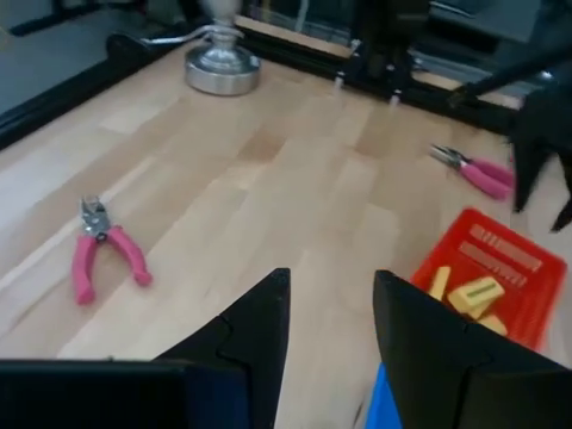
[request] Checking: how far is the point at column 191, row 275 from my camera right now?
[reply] 38.6 cm
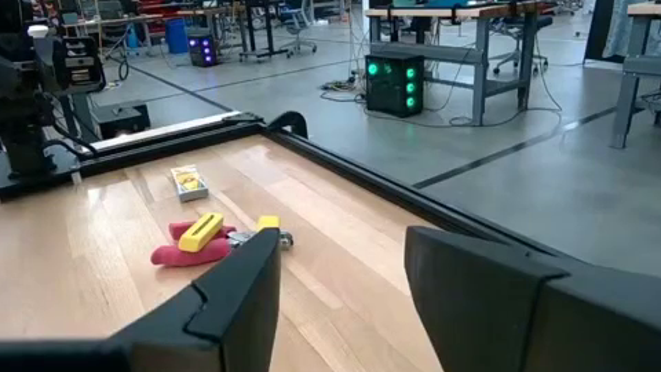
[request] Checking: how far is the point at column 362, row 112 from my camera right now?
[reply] 381.6 cm
